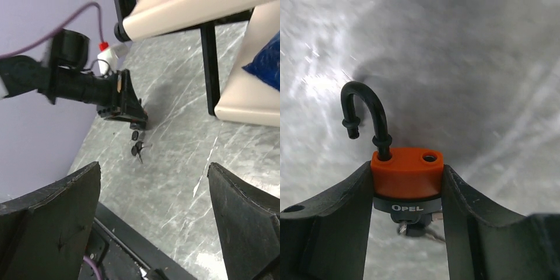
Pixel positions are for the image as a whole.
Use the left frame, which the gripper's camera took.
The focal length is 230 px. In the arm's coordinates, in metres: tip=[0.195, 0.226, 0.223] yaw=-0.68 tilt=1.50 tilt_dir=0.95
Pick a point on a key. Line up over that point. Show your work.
Key: at (137, 149)
Going straight down, the gripper lands at: (277, 227)
Error right in the image ≈ -0.258 m
Error up in the image ≈ 0.212 m
Image right, in the arm's axes = (cos(yaw), sin(yaw)) = (cos(-0.68), sin(-0.68)) = (0.778, -0.629)
Image up, in the arm's axes = (-sin(yaw), cos(yaw)) = (0.629, 0.778)
Move = error right · image right + error up · image up = -0.258 · (0.778, -0.629) + 0.212 · (0.629, 0.778) = (-0.067, 0.327) m
Target = tip + move = (0.195, 0.226) + (-0.067, 0.327) = (0.128, 0.553) m
Length of the move = √((-0.067)² + 0.327²) = 0.334 m
Lined up before moving (within 0.02 m)? 0.334 ≥ 0.02, so no
